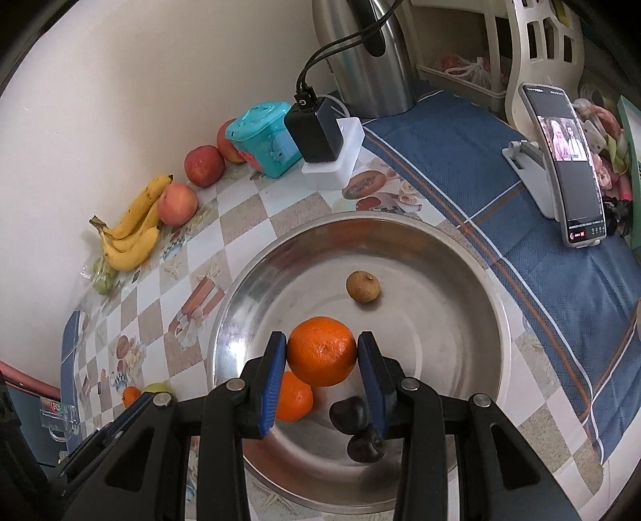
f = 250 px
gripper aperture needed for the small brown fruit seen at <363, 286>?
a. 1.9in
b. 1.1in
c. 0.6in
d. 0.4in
b

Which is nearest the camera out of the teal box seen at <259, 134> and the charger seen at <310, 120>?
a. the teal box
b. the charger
b

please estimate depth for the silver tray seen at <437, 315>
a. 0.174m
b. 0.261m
a

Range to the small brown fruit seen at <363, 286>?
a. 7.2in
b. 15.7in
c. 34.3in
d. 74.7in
a

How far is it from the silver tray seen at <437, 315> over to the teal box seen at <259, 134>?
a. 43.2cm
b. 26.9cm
b

